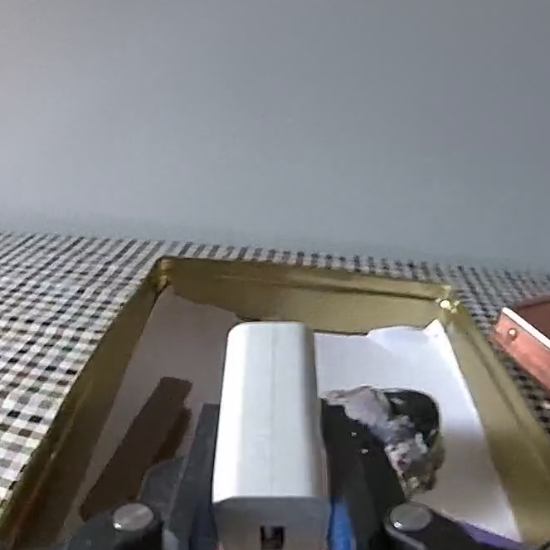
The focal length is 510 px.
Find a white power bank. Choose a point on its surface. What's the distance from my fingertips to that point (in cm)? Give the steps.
Where the fingertips would meet: at (269, 424), depth ≈ 13.1 cm
White power bank: at (270, 469), depth ≈ 8.8 cm
Forward = object depth - fingertip depth = 8.8 - 13.1 = -4.3 cm
Right of the fingertips ≈ 0.0 cm
Down from the fingertips ≈ -0.3 cm
Straight-line distance = sqrt(forward^2 + right^2 + down^2) = sqrt((-4.3)^2 + 0.0^2 + (-0.3)^2) = 4.3 cm
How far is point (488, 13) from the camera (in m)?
0.411
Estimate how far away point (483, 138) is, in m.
0.464
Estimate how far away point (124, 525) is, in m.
0.074
